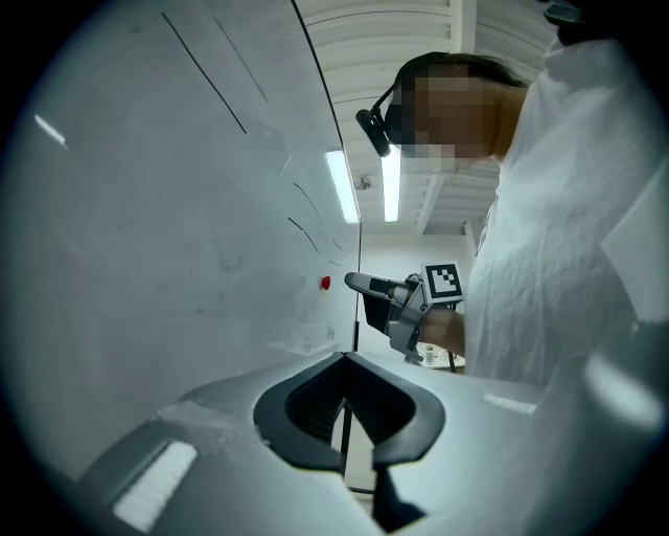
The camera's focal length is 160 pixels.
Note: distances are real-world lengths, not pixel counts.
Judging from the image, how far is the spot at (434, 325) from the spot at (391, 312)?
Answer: 2.6 inches
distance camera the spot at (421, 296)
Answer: 7.6 inches
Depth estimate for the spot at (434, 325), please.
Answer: 7.8 inches
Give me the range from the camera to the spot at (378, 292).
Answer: 9.2 inches
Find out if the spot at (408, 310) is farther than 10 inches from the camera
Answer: Nope
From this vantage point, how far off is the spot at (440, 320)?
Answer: 7.7 inches
